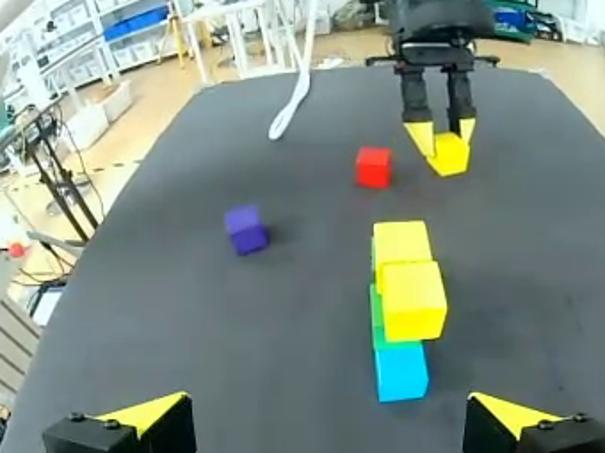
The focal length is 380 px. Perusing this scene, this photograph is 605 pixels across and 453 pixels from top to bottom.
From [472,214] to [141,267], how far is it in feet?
1.087

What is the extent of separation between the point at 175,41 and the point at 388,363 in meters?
4.669

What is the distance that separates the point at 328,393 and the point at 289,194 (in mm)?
223

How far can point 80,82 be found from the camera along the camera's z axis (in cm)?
414.6

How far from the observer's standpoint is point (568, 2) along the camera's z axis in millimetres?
3173

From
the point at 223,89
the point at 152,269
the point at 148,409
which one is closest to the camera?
the point at 148,409

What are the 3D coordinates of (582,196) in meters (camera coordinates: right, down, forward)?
(0.302, -0.042, 0.328)

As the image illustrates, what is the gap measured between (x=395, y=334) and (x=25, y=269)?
7.561ft

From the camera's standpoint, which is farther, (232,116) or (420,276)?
(232,116)

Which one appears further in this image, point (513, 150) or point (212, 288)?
point (513, 150)

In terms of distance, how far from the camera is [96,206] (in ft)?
6.346

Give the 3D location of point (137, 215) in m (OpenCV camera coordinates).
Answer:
(-0.199, -0.017, 0.425)

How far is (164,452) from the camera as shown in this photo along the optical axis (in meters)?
0.078

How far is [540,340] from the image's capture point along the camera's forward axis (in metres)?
0.227

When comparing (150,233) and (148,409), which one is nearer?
(148,409)

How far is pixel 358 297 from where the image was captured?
288mm

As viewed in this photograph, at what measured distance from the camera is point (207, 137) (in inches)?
21.06

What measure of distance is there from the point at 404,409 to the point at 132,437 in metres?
0.195

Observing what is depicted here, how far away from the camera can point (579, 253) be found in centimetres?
27.6

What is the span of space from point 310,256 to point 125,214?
0.256 metres

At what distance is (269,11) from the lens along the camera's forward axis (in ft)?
7.971

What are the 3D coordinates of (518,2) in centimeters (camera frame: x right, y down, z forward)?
(230.9, -263.7, 317.8)

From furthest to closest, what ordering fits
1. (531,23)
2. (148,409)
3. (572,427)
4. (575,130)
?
(531,23) > (575,130) > (148,409) > (572,427)
